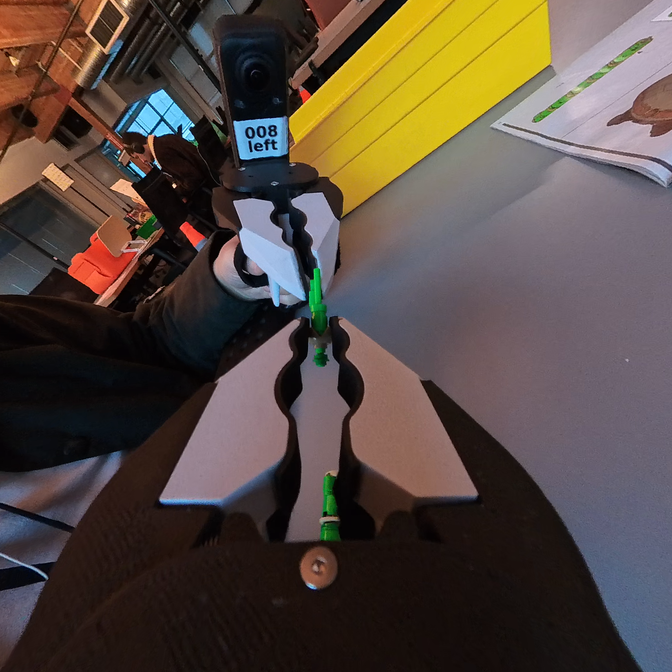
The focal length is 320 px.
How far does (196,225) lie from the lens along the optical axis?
2.607m

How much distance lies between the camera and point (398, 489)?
0.213 ft

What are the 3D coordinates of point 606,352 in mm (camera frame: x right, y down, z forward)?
(121, 8, 147)

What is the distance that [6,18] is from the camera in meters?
3.782

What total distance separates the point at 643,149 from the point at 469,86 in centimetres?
19.6

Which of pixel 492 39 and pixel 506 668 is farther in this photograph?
pixel 492 39

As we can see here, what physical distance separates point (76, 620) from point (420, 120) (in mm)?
419

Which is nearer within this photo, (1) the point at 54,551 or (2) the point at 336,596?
(2) the point at 336,596

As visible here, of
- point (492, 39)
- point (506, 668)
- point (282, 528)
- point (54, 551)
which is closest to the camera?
point (506, 668)

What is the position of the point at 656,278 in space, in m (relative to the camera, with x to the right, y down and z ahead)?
(0.148, -0.026, 0.154)

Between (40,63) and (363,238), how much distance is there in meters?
7.366

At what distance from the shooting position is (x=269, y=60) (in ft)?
0.668

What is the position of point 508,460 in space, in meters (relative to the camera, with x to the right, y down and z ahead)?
(0.039, 0.029, 0.072)

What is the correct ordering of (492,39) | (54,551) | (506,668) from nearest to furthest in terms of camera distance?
(506,668)
(54,551)
(492,39)

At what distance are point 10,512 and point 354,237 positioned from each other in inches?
15.52

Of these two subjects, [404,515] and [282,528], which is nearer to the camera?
[404,515]

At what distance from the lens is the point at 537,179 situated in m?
0.240

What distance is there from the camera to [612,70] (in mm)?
260

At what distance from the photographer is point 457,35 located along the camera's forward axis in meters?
0.296

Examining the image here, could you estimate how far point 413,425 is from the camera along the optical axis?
8.1cm

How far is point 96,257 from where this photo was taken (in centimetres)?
238.7

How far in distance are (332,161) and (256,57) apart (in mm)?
168
